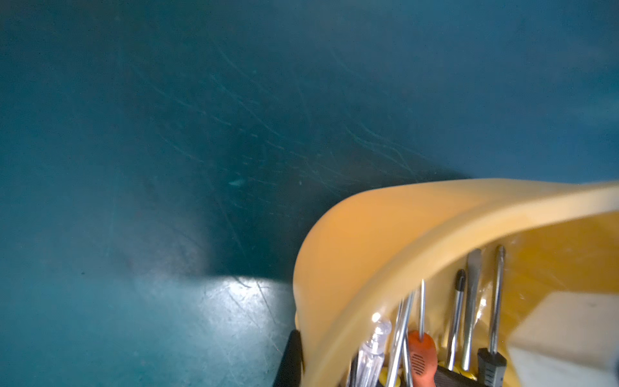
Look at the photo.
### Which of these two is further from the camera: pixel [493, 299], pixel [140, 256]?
pixel [493, 299]

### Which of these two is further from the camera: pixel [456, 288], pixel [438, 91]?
pixel [456, 288]

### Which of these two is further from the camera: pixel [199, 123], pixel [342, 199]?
pixel [342, 199]

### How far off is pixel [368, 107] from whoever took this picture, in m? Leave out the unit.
0.094

